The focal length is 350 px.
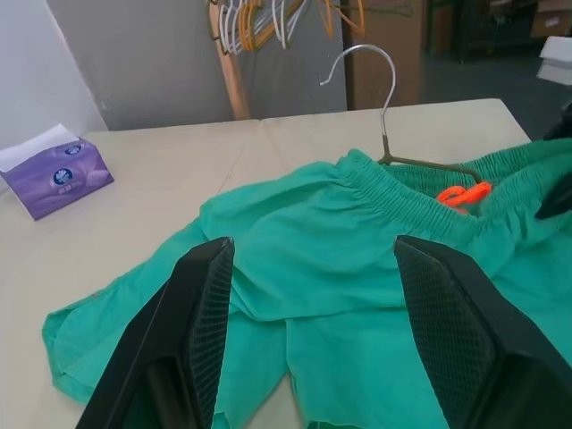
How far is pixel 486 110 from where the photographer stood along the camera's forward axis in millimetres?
525

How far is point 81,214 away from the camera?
479 millimetres

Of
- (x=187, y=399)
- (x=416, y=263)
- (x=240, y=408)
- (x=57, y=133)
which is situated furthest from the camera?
(x=57, y=133)

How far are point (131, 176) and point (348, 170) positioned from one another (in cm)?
38.3

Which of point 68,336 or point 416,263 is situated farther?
point 68,336

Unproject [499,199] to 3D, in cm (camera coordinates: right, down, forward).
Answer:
(15.7, -1.3, 25.8)

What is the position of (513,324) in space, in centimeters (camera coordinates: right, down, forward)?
(4.0, 1.9, 6.2)

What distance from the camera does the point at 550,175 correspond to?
0.252 metres

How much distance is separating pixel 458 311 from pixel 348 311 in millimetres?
196

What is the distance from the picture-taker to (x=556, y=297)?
236 mm

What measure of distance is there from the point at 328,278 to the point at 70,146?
44.5cm

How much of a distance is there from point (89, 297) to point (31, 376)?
80 mm

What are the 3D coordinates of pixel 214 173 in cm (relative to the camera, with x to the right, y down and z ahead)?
(-10.4, -6.2, 51.1)

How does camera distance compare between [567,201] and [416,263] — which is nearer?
[416,263]

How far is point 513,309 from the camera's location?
0.213 ft

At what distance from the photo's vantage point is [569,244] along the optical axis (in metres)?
0.256

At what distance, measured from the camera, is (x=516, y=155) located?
11.30 inches

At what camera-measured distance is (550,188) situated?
25.0 centimetres

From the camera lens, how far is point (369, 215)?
28.7 cm

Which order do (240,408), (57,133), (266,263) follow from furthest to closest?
(57,133)
(266,263)
(240,408)

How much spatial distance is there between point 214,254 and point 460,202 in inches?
9.83

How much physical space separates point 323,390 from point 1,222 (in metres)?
0.525

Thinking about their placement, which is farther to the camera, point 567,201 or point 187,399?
point 567,201
